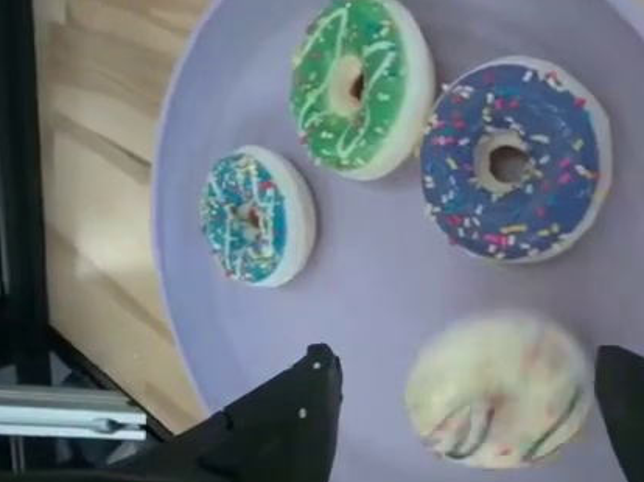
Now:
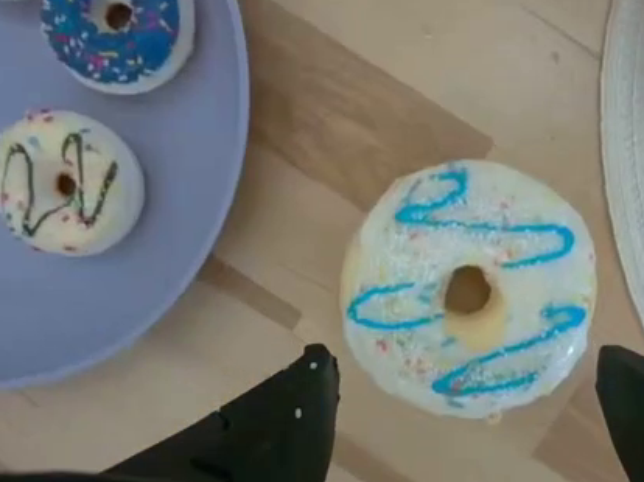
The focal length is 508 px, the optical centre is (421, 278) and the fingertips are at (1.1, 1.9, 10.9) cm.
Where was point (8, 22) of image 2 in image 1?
[382, 192]
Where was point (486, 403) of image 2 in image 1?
out of view
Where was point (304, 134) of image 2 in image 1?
out of view
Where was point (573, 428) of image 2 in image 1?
out of view
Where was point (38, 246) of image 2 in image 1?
[470, 469]
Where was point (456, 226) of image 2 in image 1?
out of view
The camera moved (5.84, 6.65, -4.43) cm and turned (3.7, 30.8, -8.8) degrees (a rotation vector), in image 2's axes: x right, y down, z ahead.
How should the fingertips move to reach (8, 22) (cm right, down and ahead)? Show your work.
In image 1: (382, 192)
Lens distortion: small
Without the rotation = (382, 192) rotated by (-3.7, -30.8, 8.8) degrees = (82, 182)
Disparity in y = 182 - 22 = 160 px
Pixels from centre = 182 - 278 = -96 px
Depth = (focal length · move down - pixels from centre · move ahead) / disparity = (508 · 6.65 - (-96) · (-4.43)) / 160 = (3378.2 - 425.28) / 160 = 2952.92 / 160 = 18.5 cm
Right of the camera ≈ -15.2 cm
Down from the camera ≈ -9.5 cm
Offset = (right, down, depth) - fingertips = (-15.2, -9.5, 18.5) - (1.1, 1.9, 10.9) = (-16.3, -11.4, 7.6) cm
Between the fingers? no
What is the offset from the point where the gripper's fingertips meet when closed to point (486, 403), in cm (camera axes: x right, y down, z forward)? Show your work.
In image 1: out of view, so can't triangulate
Estimated depth ≈ 15.8 cm
Right of the camera = (x - centre x) · depth / focal length = (486 - 421) · 15.8 / 508 = 2.0 cm
Down from the camera = (y - centre y) · depth / focal length = (403 - 278) · 15.8 / 508 = 3.9 cm
Offset = (right, down, depth) - fingertips = (2.0, 3.9, 15.8) - (1.1, 1.9, 10.9) = (0.9, 2.0, 4.9) cm
Between the fingers? no
